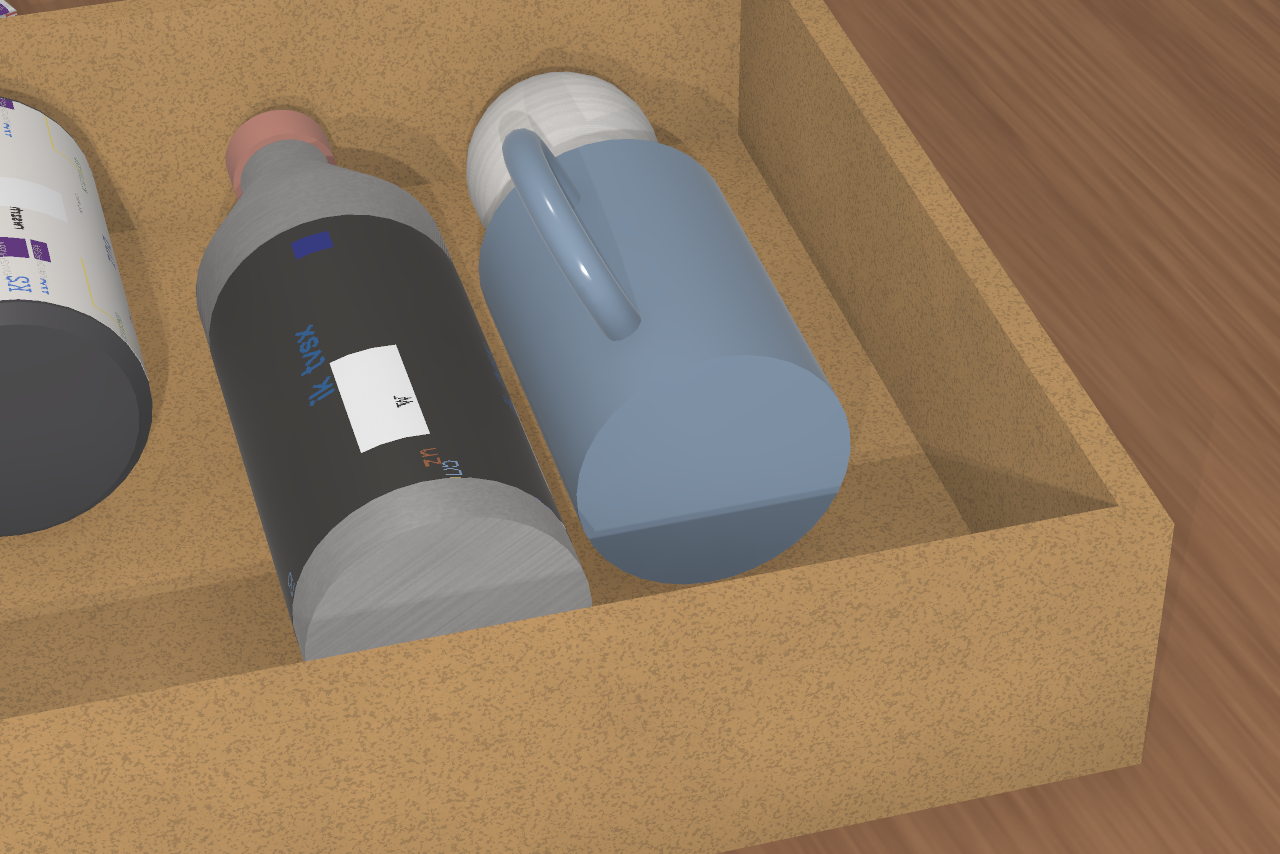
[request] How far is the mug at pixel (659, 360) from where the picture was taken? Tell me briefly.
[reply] It's about 74.1 centimeters away.
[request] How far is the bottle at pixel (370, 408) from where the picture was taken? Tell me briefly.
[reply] It's about 72.7 centimeters away.
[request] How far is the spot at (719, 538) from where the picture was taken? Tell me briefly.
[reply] It's about 77.4 centimeters away.
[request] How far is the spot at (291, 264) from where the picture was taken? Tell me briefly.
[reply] It's about 77.8 centimeters away.
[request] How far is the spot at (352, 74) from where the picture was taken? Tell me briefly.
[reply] It's about 89.8 centimeters away.
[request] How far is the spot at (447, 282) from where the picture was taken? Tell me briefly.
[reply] It's about 78.7 centimeters away.
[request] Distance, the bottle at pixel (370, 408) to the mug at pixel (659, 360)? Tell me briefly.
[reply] The distance is about 7.1 centimeters.
